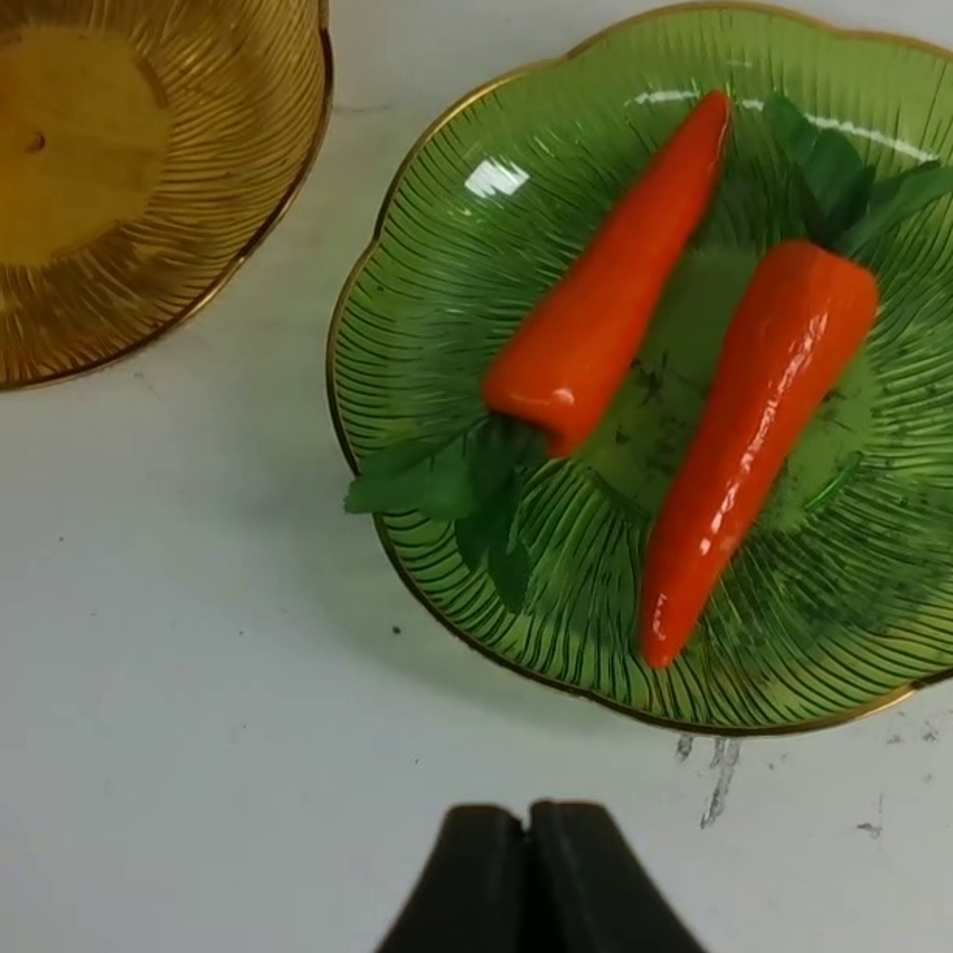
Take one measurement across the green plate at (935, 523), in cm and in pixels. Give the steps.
Physical size: about 24.0 cm
Edge pixels: (644, 717), (826, 27)
Size in pixels = sqrt((826 - 644)^2 + (717 - 27)^2) = 714 px
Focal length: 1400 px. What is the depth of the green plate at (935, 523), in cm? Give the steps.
Distance = focal length * physical size / size in pixels = 1400 * 24.0 / 714 = 47.1 cm
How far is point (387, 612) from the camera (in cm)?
46.5
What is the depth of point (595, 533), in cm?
46.0
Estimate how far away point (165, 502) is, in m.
0.49
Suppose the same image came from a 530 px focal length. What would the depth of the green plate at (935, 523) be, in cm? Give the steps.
Distance = focal length * physical size / size in pixels = 530 * 24.0 / 714 = 17.8 cm
